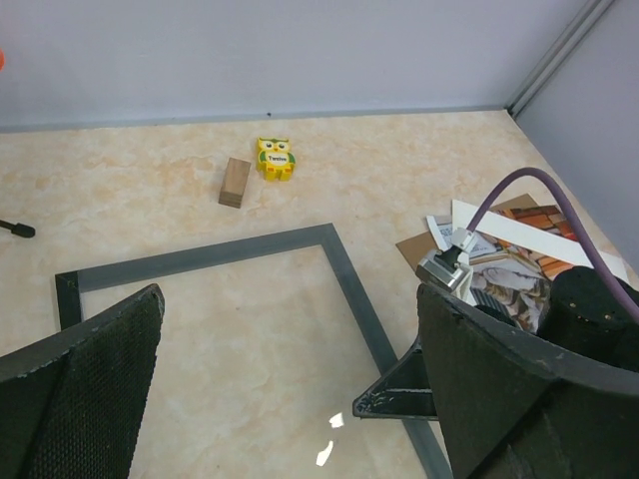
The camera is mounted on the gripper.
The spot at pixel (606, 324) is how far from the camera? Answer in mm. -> approximately 314 millimetres
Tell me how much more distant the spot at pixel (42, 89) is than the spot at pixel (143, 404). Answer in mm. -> approximately 405 millimetres
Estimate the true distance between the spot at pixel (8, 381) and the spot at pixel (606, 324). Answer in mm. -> approximately 355 millimetres
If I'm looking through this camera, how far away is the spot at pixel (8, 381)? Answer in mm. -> approximately 65 millimetres
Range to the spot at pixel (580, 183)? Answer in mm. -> approximately 852 millimetres
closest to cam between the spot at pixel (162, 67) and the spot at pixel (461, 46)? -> the spot at pixel (162, 67)
